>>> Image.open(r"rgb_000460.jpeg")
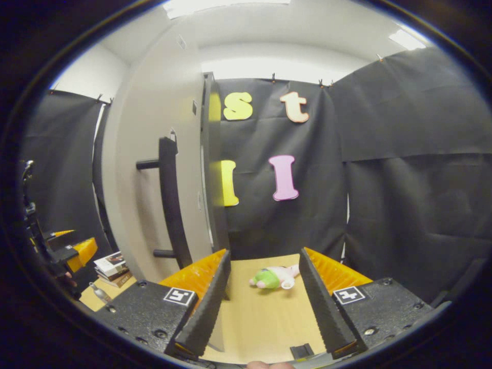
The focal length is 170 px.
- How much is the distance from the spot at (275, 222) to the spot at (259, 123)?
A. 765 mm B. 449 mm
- A
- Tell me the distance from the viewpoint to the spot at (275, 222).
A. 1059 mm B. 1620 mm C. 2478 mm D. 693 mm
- A
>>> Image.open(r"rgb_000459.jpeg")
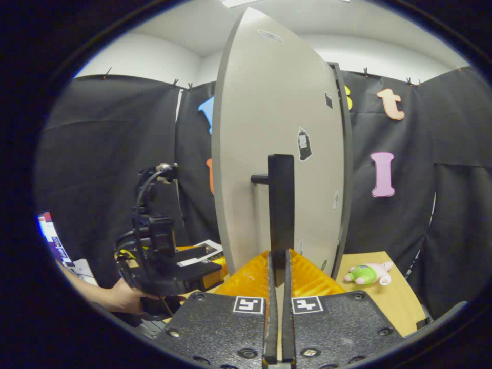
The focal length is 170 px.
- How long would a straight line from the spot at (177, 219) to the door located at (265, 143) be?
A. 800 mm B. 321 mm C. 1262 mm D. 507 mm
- C
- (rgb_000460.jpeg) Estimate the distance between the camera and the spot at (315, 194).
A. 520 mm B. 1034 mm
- B
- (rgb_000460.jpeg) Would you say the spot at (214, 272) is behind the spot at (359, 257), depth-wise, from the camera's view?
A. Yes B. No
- B
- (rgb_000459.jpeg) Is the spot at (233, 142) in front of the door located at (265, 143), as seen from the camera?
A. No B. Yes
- B
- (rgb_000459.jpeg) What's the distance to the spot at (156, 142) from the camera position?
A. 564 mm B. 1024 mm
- B
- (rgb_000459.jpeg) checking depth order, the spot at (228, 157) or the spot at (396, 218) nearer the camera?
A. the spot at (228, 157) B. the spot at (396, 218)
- A
